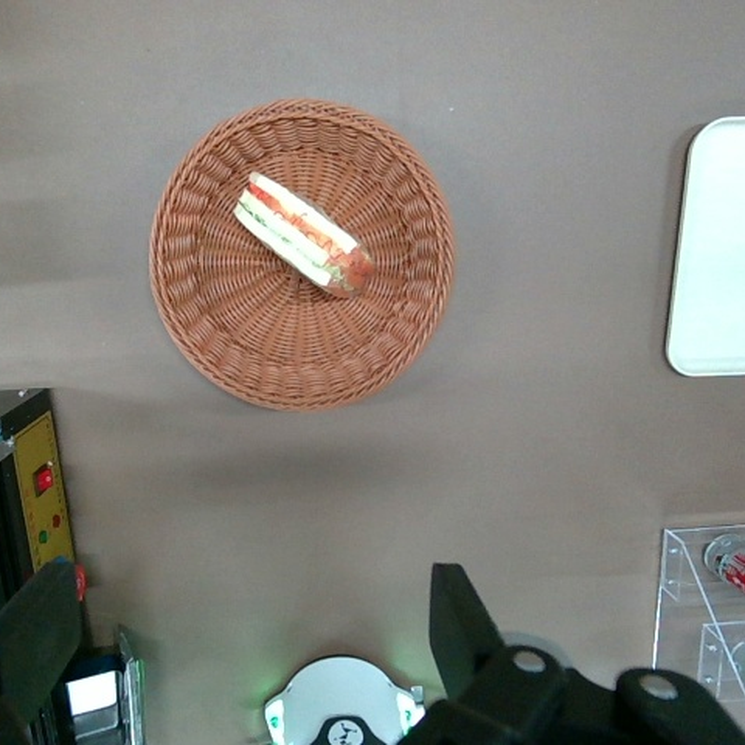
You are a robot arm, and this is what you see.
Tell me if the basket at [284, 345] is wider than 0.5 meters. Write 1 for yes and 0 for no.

0

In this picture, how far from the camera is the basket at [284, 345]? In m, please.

Approximately 0.636 meters.

